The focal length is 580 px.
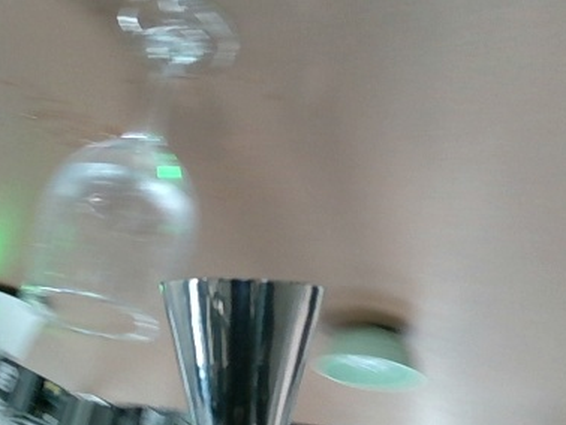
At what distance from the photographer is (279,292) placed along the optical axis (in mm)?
123

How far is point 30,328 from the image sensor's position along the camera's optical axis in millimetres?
877

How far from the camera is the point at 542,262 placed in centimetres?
55.9

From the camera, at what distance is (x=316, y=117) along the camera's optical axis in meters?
0.432

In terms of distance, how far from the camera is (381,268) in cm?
61.9

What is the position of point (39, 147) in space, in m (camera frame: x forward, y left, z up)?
(0.513, 0.213, 0.056)

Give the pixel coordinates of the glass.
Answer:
[110, 232]

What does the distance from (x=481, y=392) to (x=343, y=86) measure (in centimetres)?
72.5

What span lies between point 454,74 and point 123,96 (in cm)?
23.6

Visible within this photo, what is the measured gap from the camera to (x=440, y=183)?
47.8cm

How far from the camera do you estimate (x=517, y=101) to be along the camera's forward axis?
39.0 centimetres

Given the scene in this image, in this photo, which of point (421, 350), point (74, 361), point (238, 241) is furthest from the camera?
point (74, 361)

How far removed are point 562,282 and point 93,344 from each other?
78.0cm

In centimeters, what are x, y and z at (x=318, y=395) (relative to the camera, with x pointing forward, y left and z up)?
(110.7, -6.9, -35.9)

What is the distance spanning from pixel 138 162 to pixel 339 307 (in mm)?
471

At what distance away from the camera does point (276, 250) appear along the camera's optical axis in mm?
615

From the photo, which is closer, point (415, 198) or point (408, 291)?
point (415, 198)

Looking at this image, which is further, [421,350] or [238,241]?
[421,350]
